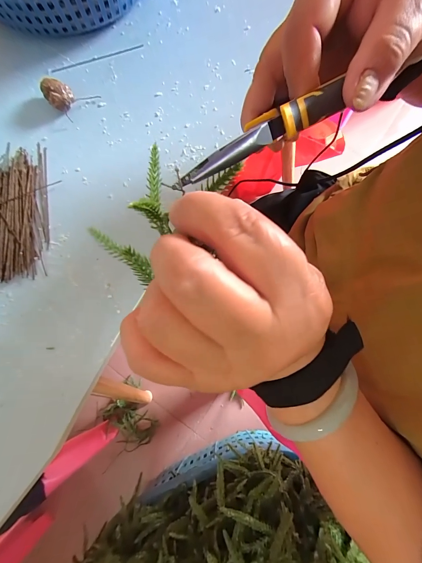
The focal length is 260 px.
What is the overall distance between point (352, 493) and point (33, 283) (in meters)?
0.293

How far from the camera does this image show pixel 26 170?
244mm

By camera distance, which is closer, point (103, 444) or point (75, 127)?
point (75, 127)

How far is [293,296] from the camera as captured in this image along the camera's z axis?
0.094 m

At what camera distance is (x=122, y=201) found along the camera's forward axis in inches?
9.53

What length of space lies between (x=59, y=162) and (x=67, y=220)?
0.063 metres

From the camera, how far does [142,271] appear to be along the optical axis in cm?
15.5

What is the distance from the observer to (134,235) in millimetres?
232

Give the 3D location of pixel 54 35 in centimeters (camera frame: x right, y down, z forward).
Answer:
(-16.3, -25.5, 27.1)

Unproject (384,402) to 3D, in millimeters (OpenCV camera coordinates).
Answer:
(136, 95, 205)

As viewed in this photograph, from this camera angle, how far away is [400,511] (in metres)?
0.162

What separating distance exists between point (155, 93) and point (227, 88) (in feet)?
0.244

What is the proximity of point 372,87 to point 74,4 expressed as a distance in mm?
290

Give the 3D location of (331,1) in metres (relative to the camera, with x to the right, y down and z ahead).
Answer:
(0.060, -0.140, 0.131)

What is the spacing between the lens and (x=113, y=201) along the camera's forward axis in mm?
242

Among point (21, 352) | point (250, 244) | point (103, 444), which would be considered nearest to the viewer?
point (250, 244)

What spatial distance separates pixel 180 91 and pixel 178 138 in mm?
54

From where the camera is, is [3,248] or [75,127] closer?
[3,248]

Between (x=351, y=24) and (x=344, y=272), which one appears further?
(x=344, y=272)

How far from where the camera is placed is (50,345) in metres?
0.210

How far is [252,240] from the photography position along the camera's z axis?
0.091 m

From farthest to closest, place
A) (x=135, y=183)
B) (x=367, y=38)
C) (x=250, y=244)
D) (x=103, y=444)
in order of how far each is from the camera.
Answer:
(x=103, y=444) → (x=135, y=183) → (x=367, y=38) → (x=250, y=244)

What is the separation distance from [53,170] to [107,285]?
0.421 feet
